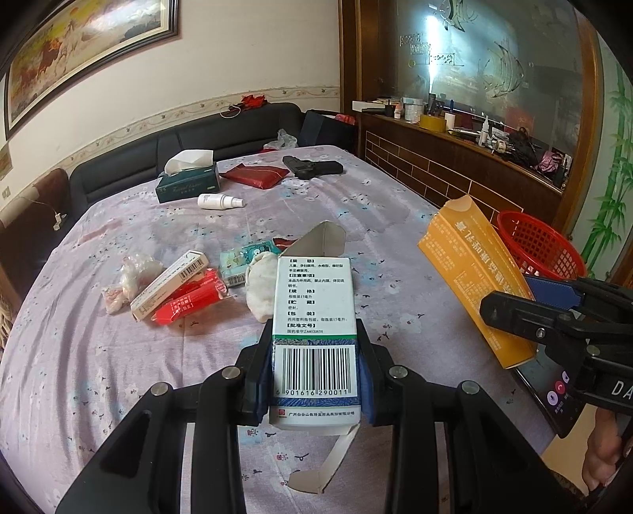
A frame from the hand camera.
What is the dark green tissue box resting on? The cloth-covered table
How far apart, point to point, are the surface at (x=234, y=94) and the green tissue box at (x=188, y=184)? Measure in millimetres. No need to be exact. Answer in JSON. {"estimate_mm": 1377}
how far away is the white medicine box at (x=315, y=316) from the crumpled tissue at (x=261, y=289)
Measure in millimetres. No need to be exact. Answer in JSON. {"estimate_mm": 134}
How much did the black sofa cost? The photo can't tell us what the sofa cost.
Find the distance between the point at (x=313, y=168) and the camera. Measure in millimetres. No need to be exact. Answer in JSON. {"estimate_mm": 520}
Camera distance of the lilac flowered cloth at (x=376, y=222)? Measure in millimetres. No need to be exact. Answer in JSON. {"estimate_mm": 372}
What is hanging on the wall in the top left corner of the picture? It is a framed painting.
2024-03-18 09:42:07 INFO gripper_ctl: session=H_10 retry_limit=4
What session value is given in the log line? H_10
